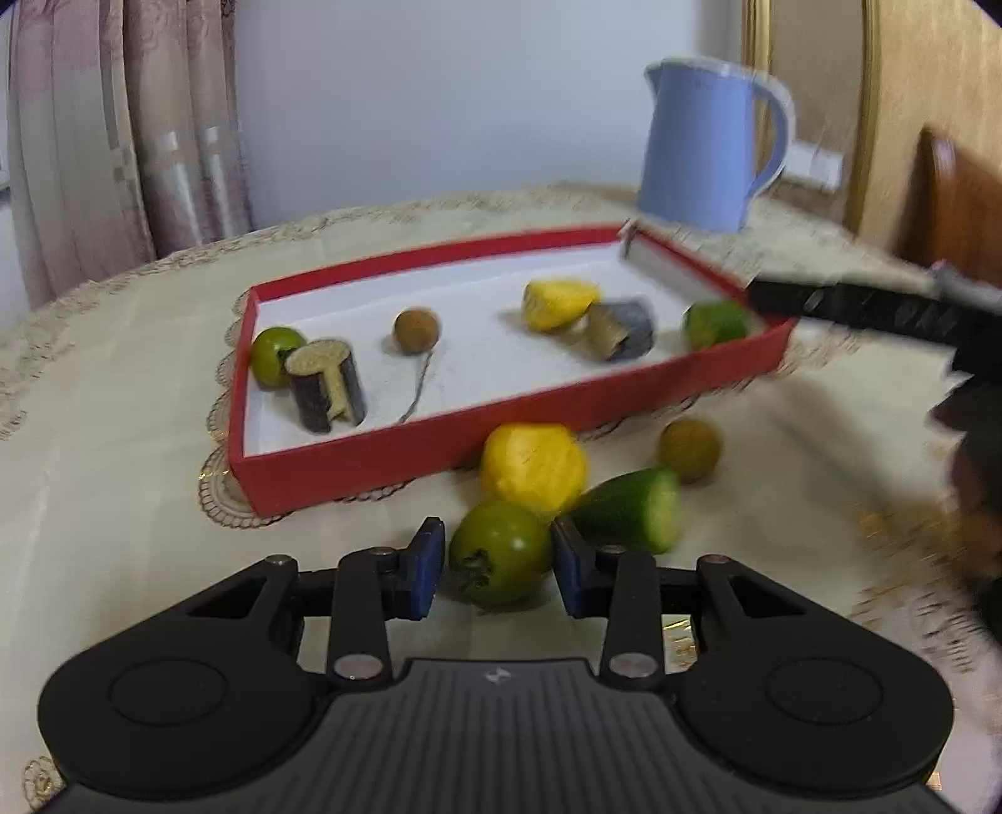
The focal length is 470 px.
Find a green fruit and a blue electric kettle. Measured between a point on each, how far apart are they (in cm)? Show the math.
Green fruit: at (499, 549), depth ≈ 12.9 cm
Blue electric kettle: at (701, 179), depth ≈ 49.5 cm
Difference in the image plane ≈ 42.3 cm
Depth difference = 49.5 - 12.9 = 36.6 cm
Straight-line distance = √(difference in the image plane² + depth difference²) = √(42.3² + 36.6²) = 55.9 cm
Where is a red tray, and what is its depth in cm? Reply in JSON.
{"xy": [283, 470], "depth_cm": 16.6}
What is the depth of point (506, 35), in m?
0.83
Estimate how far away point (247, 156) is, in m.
1.01
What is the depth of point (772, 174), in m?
0.48
